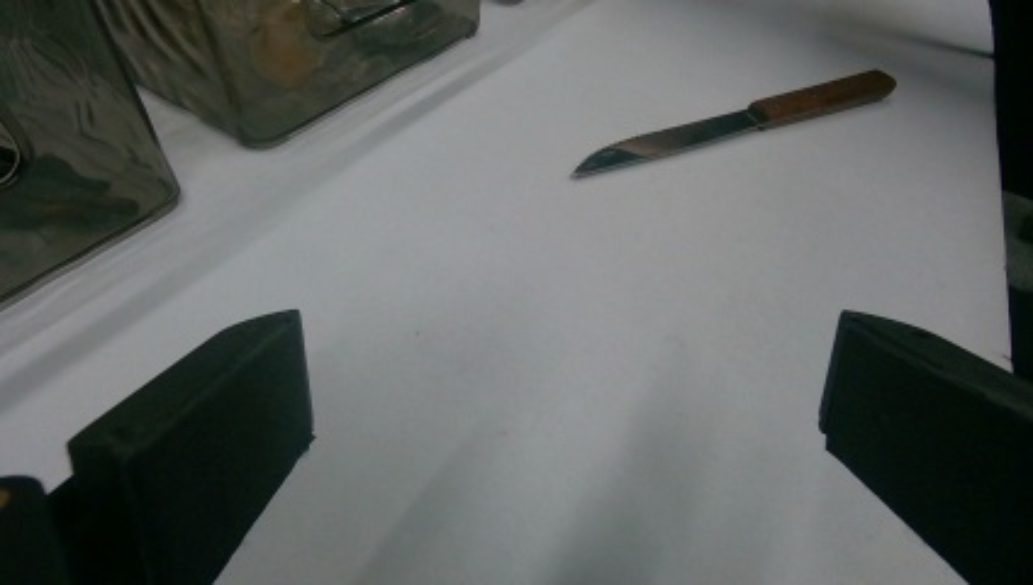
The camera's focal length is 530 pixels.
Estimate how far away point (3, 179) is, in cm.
13.3
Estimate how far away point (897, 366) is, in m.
0.07
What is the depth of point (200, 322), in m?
0.15
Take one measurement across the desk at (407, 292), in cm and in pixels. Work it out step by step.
Actual size: about 32.6 cm
Edges: (32, 292), (1004, 292)
Size in the image = 1004 - 32 = 972 px
